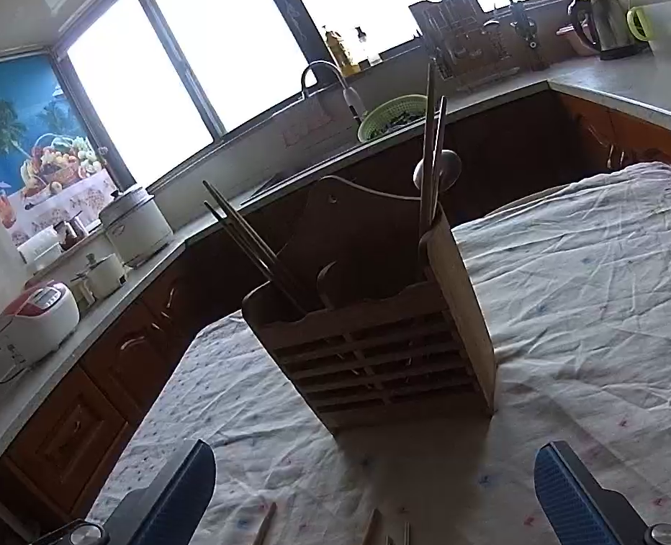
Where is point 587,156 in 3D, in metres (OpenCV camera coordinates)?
(0.693, -0.344, 1.069)

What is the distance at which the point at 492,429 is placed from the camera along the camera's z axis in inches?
10.94

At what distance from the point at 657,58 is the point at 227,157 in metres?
1.858

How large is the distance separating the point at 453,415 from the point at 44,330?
4.370 ft

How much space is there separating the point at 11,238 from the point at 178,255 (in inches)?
30.93

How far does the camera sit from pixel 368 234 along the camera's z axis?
0.319 m

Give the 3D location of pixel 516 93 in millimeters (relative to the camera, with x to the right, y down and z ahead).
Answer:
(533, -559, 1193)

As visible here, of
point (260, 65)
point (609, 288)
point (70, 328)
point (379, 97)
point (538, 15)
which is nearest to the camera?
point (609, 288)

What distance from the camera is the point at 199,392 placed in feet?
1.820

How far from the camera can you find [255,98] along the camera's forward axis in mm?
2143

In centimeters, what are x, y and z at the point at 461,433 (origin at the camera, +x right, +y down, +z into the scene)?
(8.8, 11.2, 28.9)

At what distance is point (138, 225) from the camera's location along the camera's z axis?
175.2 cm

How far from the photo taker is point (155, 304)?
1.441m

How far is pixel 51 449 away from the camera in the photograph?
2.941 ft

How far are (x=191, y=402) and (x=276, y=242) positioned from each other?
1.103m

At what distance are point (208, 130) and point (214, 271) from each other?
94.2cm

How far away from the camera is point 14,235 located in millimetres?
1635

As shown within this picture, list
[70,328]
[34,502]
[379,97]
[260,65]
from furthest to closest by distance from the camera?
[260,65], [379,97], [70,328], [34,502]

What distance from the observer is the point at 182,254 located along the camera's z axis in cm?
166.4

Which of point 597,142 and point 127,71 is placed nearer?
point 597,142

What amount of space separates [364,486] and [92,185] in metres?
2.452

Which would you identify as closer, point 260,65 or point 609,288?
point 609,288
